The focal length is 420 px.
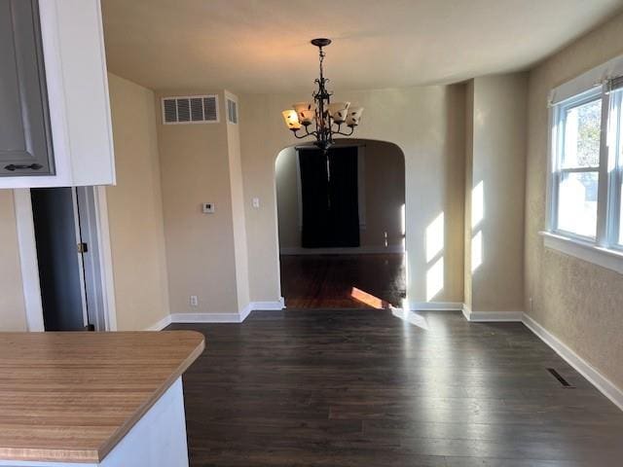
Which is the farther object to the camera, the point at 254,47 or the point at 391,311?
the point at 391,311

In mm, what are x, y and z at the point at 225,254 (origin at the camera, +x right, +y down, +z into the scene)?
(-967, 235, 4770)

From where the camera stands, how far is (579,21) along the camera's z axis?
111 inches

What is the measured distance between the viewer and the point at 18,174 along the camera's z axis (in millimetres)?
1600

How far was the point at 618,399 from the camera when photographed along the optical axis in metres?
2.79

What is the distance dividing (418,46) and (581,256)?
2.03m

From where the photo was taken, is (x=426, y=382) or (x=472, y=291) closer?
(x=426, y=382)

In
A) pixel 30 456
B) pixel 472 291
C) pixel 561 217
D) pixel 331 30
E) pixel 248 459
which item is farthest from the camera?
pixel 472 291

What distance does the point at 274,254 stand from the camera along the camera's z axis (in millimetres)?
5176

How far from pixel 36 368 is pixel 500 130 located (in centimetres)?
435

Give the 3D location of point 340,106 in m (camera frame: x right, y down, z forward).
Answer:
(0.21, -0.92, 3.09)

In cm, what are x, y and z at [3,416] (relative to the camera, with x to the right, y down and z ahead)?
(-84, 50, 115)

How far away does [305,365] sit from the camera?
3.60m

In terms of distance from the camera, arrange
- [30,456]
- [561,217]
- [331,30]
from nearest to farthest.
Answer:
[30,456]
[331,30]
[561,217]

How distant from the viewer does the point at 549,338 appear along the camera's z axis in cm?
385

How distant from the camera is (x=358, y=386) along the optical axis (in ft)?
10.4

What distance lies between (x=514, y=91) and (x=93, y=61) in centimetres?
401

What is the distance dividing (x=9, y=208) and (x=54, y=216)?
1.35m

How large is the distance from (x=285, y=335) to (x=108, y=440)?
3.37 meters

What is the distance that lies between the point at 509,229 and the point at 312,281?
127 inches

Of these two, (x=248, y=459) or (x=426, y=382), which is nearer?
(x=248, y=459)

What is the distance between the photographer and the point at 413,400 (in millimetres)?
2943

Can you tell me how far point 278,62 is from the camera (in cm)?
354
